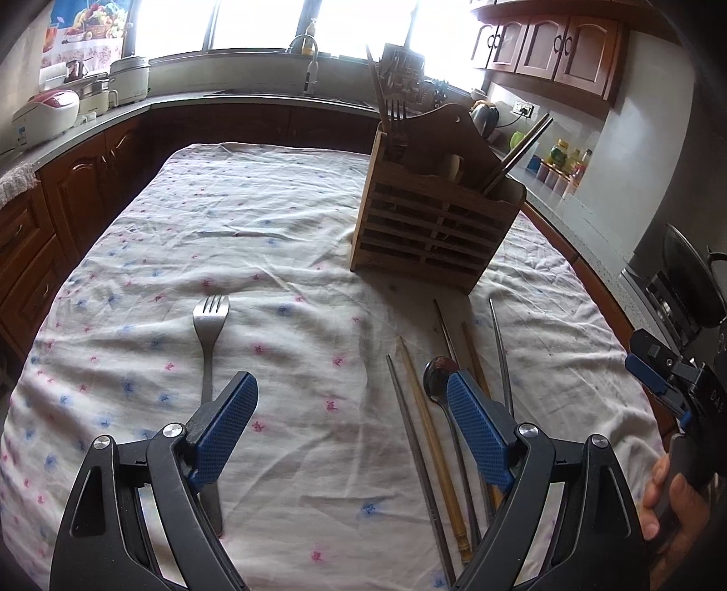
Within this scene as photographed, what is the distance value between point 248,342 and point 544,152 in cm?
161.1

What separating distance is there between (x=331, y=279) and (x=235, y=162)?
339 millimetres

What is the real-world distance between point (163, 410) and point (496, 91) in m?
2.292

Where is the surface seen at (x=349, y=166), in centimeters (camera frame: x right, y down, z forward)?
(-0.1, -24.9, 48.9)

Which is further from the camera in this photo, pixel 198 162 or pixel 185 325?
pixel 198 162

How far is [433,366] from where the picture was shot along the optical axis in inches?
7.92

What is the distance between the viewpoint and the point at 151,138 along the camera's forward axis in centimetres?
93.5

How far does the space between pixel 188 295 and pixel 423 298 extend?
0.732 ft

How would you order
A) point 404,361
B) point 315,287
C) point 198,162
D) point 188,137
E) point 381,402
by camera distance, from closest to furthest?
point 381,402 → point 404,361 → point 315,287 → point 198,162 → point 188,137

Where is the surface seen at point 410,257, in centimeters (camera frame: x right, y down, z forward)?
(6.0, -4.1, 27.4)

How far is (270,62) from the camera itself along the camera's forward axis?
1.176 m

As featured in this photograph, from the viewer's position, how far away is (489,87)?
142.4 cm

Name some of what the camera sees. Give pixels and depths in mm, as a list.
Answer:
- fork (210, 328): 190 mm
- wooden utensil holder (427, 227): 249 mm
- spoon (439, 373): 197 mm
- cloth-covered tabletop (282, 218): 321 mm

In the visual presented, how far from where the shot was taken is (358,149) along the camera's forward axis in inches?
45.54

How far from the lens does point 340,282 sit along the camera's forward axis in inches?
10.54

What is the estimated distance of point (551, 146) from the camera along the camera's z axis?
100.7 cm

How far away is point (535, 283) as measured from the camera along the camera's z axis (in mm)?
359

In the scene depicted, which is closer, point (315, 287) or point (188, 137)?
point (315, 287)
